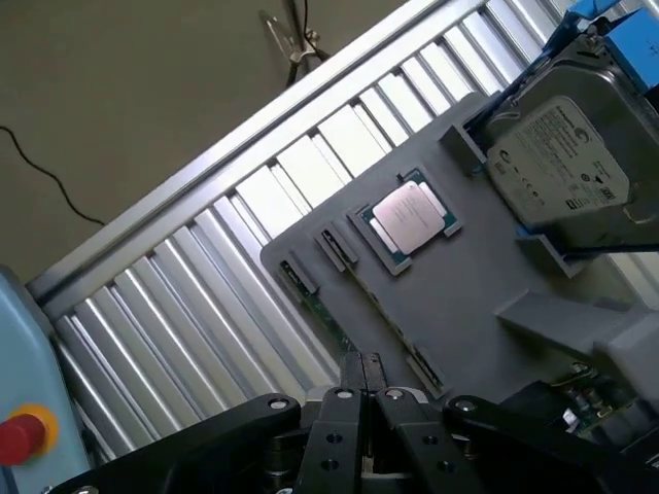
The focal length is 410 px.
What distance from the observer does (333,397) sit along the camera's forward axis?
10.9 cm

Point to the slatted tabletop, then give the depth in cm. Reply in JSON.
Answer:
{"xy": [206, 277], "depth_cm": 32.0}

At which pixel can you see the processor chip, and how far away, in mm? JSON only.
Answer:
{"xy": [410, 220], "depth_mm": 287}

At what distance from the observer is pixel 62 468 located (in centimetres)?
27.9

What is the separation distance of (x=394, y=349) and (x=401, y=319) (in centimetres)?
2.3

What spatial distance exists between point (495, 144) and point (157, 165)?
1.133 metres

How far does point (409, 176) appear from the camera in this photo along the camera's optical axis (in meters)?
0.293

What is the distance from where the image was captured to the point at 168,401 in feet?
1.053

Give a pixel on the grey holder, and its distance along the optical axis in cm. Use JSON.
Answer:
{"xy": [484, 339], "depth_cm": 29.9}

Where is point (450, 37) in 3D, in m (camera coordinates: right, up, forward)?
(0.094, 0.166, 0.312)

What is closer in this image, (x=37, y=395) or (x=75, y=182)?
(x=37, y=395)

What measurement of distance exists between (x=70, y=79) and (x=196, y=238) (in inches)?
49.05

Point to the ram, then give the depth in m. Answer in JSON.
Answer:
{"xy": [328, 319], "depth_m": 0.291}

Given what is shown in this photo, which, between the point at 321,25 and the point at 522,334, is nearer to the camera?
the point at 522,334

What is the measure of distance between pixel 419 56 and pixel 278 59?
0.976m

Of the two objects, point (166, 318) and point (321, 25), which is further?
point (321, 25)

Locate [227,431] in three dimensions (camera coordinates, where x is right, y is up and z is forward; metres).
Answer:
(-0.023, -0.040, 0.091)

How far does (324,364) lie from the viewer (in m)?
0.313

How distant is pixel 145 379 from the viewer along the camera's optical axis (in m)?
0.322

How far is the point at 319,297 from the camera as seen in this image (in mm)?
305

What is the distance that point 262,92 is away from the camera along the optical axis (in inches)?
46.17
